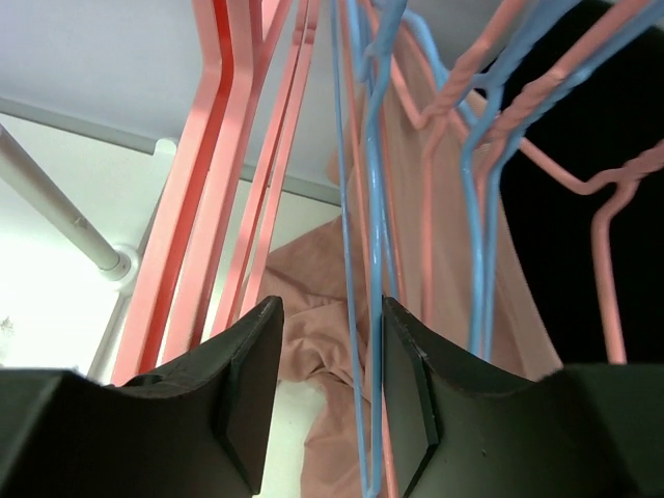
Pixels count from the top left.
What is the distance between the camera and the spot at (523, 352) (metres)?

It's roughly 0.155 m from the lens.

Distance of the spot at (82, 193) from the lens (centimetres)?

It's roughly 52.0 cm from the lens.

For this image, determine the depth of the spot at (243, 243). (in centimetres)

Looks like 21.3 cm.

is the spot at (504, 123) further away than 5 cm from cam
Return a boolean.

True

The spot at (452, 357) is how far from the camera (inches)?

It's 3.4 in away.

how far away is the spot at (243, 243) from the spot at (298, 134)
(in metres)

0.294 m or so.

